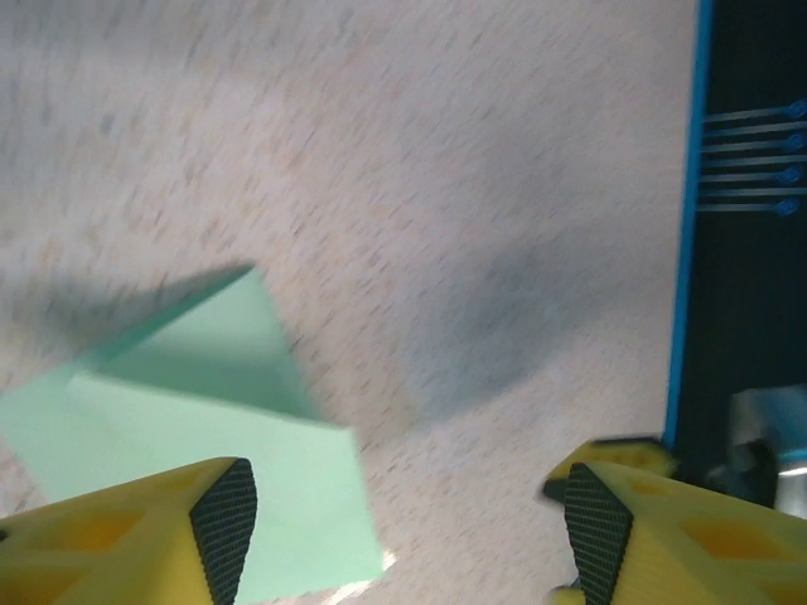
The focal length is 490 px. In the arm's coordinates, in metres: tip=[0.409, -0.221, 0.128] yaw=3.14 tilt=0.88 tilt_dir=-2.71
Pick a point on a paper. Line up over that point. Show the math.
Paper: pixel (199, 385)
Going straight down, the gripper lands at: (166, 364)
Error right in the picture ≈ 0.012 m
Error up in the picture ≈ -0.010 m
Picture right, in the arm's axes = (cos(yaw), sin(yaw)) = (cos(3.14), sin(3.14)) = (-1.000, 0.002)
Picture up, in the arm's axes = (-sin(yaw), cos(yaw)) = (-0.002, -1.000)
Move = error right · picture right + error up · picture up = 0.012 · (-1.000, 0.002) + (-0.010) · (-0.002, -1.000) = (-0.012, 0.010) m
Target = tip + move = (0.409, -0.221) + (-0.012, 0.010) = (0.397, -0.211) m
Length of the move = √((-0.012)² + 0.010²) = 0.016 m
Lined up already (within 0.02 m)? 0.016 < 0.02, so yes
